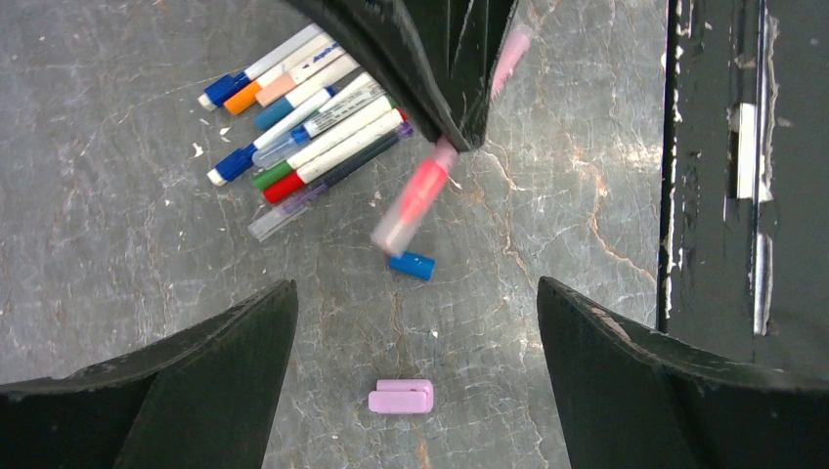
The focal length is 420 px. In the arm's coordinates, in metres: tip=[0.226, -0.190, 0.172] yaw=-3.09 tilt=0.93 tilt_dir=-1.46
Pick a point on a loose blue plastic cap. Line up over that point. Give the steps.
Loose blue plastic cap: at (411, 265)
Going straight down, the gripper lands at: (436, 271)
Error right in the image ~ -0.018 m
Error up in the image ~ 0.005 m
Image right, in the arm's axes = (cos(yaw), sin(yaw)) = (cos(-3.09), sin(-3.09)) = (-0.999, -0.052)
Image up, in the arm's axes = (-sin(yaw), cos(yaw)) = (0.052, -0.999)
Move = error right * image right + error up * image up = -0.018 * (-0.999, -0.052) + 0.005 * (0.052, -0.999) = (0.018, -0.004) m
Target = tip + move = (0.226, -0.190) + (0.018, -0.004) = (0.244, -0.194) m
Distance to move = sqrt(0.018**2 + (-0.004)**2) = 0.018 m
Lined up before the move (within 0.02 m)? 0.018 < 0.02, so yes
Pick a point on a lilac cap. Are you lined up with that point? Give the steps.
Lilac cap: at (401, 397)
Going straight down, the gripper lands at: (436, 271)
Error right in the image ~ -0.025 m
Error up in the image ~ -0.086 m
Image right, in the arm's axes = (cos(yaw), sin(yaw)) = (cos(-3.09), sin(-3.09)) = (-0.999, -0.052)
Image up, in the arm's axes = (-sin(yaw), cos(yaw)) = (0.052, -0.999)
Move = error right * image right + error up * image up = -0.025 * (-0.999, -0.052) + (-0.086) * (0.052, -0.999) = (0.021, 0.087) m
Target = tip + move = (0.226, -0.190) + (0.021, 0.087) = (0.247, -0.103) m
Distance to move = sqrt(0.021**2 + 0.087**2) = 0.089 m
Lined up (within 0.02 m)? 0.089 >= 0.02, so no
